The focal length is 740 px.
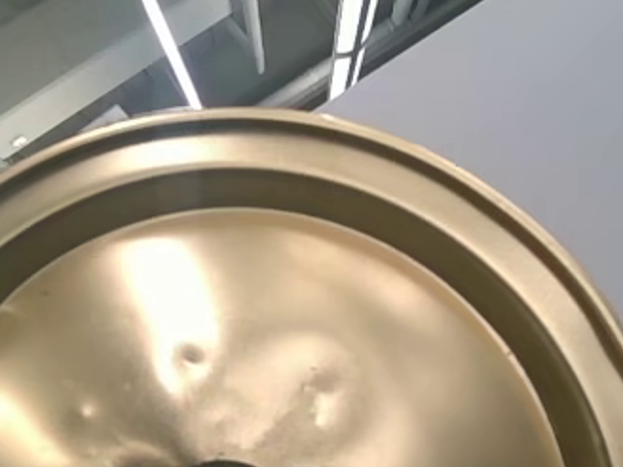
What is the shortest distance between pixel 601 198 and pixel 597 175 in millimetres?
15

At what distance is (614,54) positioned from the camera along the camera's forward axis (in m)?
0.47

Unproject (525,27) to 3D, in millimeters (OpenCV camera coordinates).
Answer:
(134, -129, 486)

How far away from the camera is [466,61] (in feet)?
1.58

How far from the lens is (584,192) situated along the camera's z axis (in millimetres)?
436

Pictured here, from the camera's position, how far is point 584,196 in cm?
43.5

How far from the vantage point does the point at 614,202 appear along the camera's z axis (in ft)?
1.41

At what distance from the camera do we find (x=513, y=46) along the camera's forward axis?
1.575ft

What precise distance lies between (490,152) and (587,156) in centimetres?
5.5

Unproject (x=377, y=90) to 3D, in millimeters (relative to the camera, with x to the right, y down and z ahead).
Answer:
(41, -90, 482)

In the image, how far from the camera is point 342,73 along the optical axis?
2.78 meters

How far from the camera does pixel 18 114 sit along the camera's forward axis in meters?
2.90
